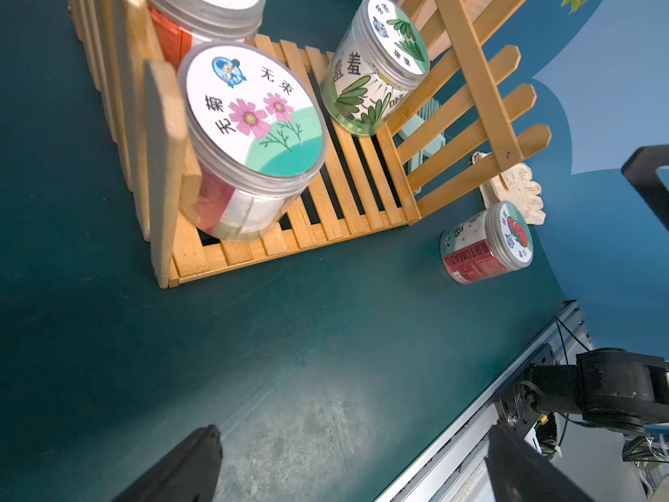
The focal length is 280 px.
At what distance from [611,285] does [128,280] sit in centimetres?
78.5

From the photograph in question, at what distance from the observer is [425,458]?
274mm

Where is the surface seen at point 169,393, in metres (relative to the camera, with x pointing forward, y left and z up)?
(0.191, 0.110, -0.090)

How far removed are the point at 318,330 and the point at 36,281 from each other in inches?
7.38

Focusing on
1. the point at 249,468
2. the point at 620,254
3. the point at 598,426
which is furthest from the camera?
the point at 620,254

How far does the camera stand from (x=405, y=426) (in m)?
0.275

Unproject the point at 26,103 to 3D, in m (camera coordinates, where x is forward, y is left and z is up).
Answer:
(0.203, 0.197, 0.088)

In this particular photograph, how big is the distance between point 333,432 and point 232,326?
0.123m

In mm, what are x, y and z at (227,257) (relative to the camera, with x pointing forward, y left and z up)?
(217, 79, -6)

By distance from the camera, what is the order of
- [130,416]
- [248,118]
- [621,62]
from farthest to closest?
[621,62] > [130,416] > [248,118]

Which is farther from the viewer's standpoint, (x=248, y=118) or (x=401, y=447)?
(x=401, y=447)

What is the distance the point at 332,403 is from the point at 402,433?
0.089m

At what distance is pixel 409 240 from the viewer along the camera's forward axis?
355mm

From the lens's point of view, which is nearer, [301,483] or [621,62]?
[301,483]

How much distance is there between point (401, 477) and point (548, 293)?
1.527ft

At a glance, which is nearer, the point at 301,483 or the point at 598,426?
the point at 301,483

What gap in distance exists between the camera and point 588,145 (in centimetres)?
52.5

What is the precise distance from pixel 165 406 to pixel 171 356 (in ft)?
0.097

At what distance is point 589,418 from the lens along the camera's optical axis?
312 millimetres

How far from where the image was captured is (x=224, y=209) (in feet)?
0.598

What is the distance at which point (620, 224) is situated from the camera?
1.670ft

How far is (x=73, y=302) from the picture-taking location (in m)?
0.182

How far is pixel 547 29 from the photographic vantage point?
534mm
